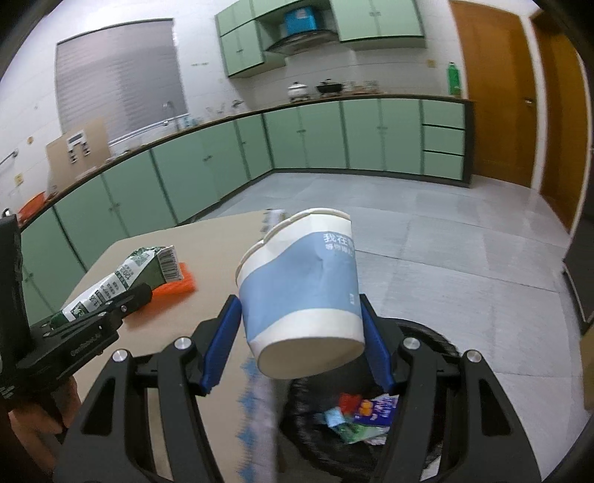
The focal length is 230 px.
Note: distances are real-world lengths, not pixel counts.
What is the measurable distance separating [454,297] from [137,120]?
106.98 inches

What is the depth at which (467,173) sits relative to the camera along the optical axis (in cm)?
148.5

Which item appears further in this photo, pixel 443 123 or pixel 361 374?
pixel 443 123

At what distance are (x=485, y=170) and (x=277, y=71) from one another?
2.723m

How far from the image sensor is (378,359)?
72 mm

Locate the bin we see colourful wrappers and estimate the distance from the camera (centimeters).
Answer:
[356, 416], 43.8 centimeters

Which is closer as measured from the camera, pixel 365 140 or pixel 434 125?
pixel 434 125

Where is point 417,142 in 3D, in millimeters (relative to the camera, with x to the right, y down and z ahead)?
(1014, -861, 1609)

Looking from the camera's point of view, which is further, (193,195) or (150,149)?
(193,195)

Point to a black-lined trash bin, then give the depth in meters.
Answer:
(438, 342), 0.366 meters

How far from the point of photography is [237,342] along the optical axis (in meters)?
0.227

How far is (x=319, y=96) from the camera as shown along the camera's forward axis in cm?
223.5

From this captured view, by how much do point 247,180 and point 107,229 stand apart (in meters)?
1.481

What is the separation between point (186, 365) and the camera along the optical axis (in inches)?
2.49

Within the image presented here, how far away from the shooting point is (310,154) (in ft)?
7.373

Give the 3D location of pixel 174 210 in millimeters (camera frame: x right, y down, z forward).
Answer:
(-1012, -269, 1660)

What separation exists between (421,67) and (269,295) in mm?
2594

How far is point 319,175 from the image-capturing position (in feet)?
7.351

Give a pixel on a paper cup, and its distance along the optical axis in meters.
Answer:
(301,286), 0.093 meters

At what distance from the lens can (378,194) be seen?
1672mm
